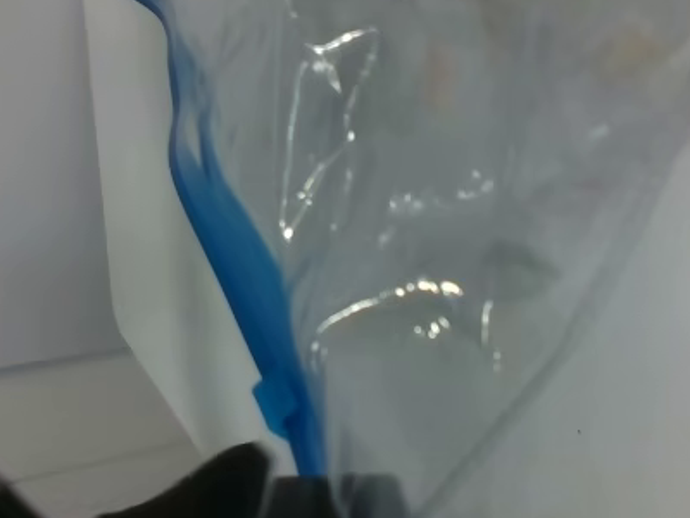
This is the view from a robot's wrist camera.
The depth of pixel (599, 12) is 262 millimetres.
Comparing how far pixel (514, 113) and pixel (90, 206) are from the camera, the farther is pixel (90, 206).
Comparing how far pixel (11, 463) and pixel (49, 292) are from the camera, the farther is pixel (11, 463).
Relative to the camera, pixel (516, 157) sits at a depth of 296 millimetres.
In this image, the depth of pixel (71, 142) is roughly 833 millimetres.
